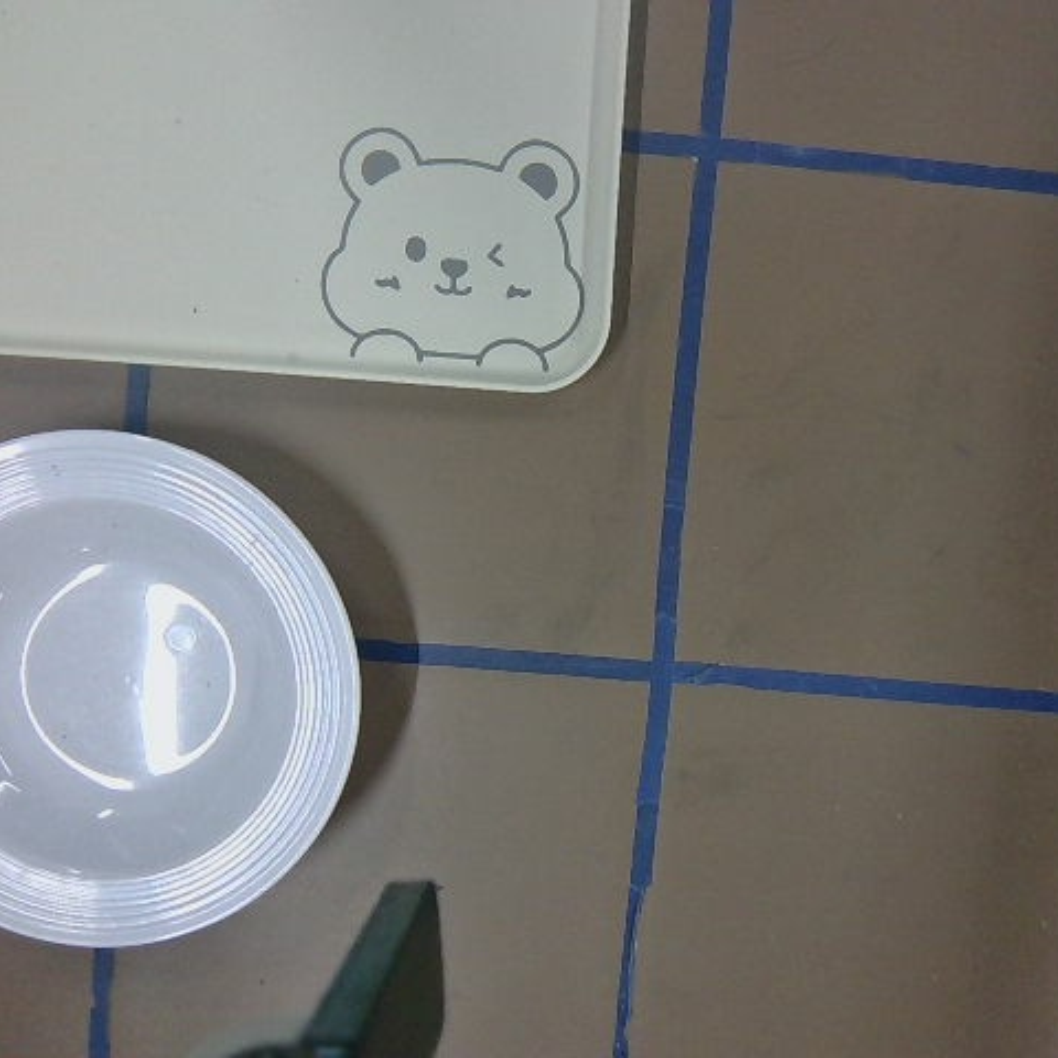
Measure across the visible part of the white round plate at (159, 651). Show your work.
Real span ≈ 21.6 cm
Edge pixels: (159, 441), (159, 937)
Span in pixels = 937 - 441 = 496 px
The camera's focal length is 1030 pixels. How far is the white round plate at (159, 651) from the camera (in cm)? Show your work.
Distance from the camera = focal length × real span / span in pixels = 1030 × 21.6 / 496 = 44.9 cm
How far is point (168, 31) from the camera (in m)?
0.447
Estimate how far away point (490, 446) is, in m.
0.467
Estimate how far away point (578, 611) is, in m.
0.474
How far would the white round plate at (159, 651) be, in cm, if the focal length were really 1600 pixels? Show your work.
Distance from the camera = focal length × real span / span in pixels = 1600 × 21.6 / 496 = 69.7 cm
